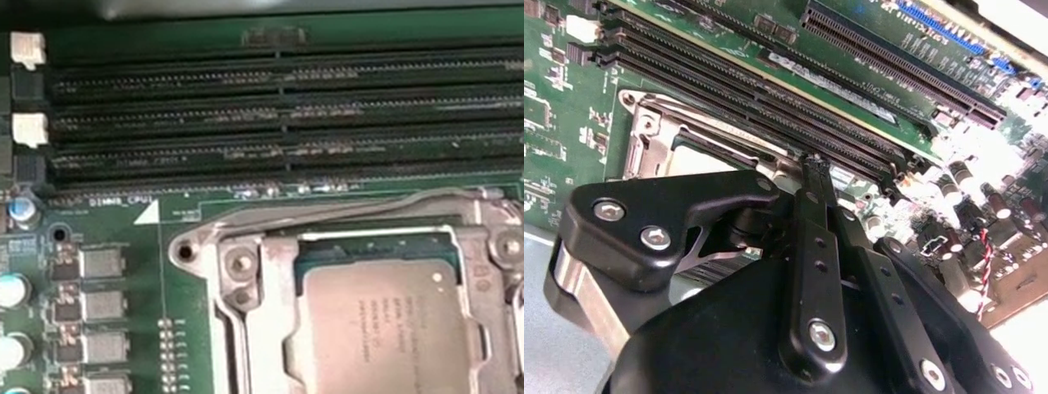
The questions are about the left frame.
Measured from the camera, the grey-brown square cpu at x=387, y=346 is 16.8 centimetres away.
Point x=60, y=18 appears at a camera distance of 18.1 centimetres.
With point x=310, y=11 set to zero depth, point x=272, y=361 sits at -2.8 centimetres.
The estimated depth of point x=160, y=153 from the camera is 17.6 centimetres.
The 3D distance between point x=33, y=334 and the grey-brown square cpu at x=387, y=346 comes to 8.8 centimetres.
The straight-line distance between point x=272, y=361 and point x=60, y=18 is 10.6 centimetres.
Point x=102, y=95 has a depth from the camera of 17.5 centimetres.
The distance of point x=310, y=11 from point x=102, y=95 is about 6.3 centimetres.
